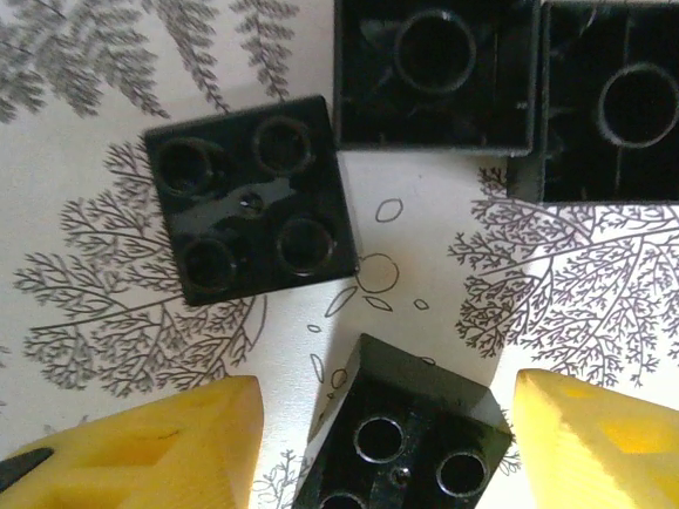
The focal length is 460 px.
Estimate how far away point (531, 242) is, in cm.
9.7
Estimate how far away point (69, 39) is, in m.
0.091
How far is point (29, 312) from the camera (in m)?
0.099
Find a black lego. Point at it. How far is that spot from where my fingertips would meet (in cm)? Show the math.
Where the fingertips would meet: at (388, 395), depth ≈ 9.4 cm
Black lego: at (249, 180), depth ≈ 7.5 cm
Ahead = object depth - fingertip depth = 7.5 - 9.4 = -1.9 cm
Right of the fingertips ≈ -2.3 cm
Down from the fingertips ≈ -4.2 cm
Straight-line distance = √(ahead² + right² + down²) = √((-1.9)² + (-2.3)² + (-4.2)²) = 5.2 cm
